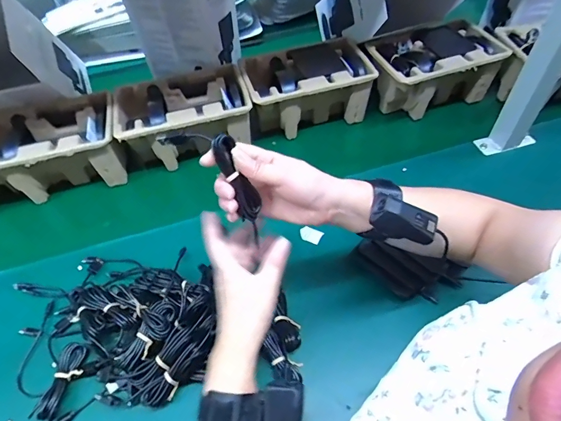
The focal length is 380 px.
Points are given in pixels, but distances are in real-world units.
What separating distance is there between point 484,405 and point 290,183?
0.749ft

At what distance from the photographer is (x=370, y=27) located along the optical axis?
66.2cm

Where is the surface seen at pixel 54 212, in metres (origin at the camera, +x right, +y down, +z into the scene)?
(-0.409, 0.003, 0.685)

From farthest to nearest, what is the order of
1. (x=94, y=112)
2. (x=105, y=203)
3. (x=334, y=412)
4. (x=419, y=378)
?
(x=105, y=203) > (x=94, y=112) > (x=334, y=412) > (x=419, y=378)

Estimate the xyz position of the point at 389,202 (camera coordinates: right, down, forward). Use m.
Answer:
(0.102, -0.007, 0.352)

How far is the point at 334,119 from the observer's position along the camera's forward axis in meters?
0.77

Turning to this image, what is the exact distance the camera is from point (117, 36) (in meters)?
0.89

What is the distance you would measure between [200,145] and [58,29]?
53.3 cm

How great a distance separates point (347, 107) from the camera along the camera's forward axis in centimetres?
73.5

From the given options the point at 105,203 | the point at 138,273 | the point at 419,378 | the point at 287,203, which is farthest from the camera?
the point at 105,203

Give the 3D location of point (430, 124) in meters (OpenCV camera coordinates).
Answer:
(0.297, -0.170, 0.747)

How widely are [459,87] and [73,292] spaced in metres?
0.73

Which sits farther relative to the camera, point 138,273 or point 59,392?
point 138,273

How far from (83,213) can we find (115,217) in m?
0.06

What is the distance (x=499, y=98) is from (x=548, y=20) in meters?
0.15

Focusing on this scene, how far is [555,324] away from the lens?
0.26 metres

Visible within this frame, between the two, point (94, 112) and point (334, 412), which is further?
point (94, 112)

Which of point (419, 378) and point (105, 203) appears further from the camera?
point (105, 203)

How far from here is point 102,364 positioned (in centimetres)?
46.2

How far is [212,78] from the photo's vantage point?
676 millimetres

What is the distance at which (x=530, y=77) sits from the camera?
2.080 feet

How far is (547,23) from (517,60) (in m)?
0.11

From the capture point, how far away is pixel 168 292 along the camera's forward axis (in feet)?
1.61
